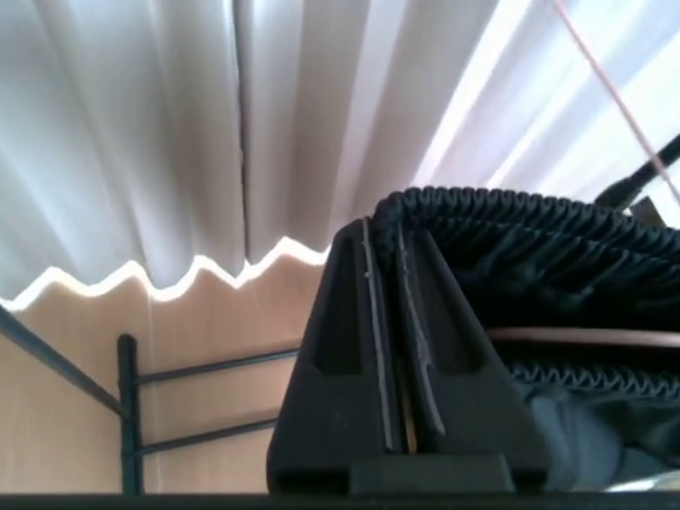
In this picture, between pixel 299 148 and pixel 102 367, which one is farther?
pixel 102 367

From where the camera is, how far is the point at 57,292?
125.7 cm

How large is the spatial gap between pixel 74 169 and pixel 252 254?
512 mm

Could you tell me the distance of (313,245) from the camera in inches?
51.02

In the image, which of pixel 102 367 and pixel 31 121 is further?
pixel 102 367

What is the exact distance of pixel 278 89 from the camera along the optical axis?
78.2cm

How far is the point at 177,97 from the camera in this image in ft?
2.50

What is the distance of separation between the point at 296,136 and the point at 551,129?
0.54m

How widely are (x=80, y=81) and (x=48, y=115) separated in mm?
93

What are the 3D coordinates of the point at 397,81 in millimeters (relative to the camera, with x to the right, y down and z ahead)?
(100, -304, 802)

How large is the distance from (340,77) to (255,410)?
849 millimetres

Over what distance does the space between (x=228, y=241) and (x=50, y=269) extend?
18.13 inches

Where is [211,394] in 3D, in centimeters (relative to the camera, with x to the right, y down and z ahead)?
(-33.3, 36.4, 119.1)

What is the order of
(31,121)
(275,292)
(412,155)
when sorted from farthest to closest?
(275,292) → (412,155) → (31,121)

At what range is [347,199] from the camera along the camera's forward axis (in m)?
1.09

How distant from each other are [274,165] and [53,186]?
425 mm

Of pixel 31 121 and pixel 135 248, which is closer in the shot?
pixel 31 121

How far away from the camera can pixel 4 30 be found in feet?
2.01

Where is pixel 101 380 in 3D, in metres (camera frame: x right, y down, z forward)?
(-0.602, 0.317, 1.154)

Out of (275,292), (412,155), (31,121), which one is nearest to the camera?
(31,121)

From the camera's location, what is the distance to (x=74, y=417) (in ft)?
3.72

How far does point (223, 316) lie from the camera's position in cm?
129.2

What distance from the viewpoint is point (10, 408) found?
1.12 m
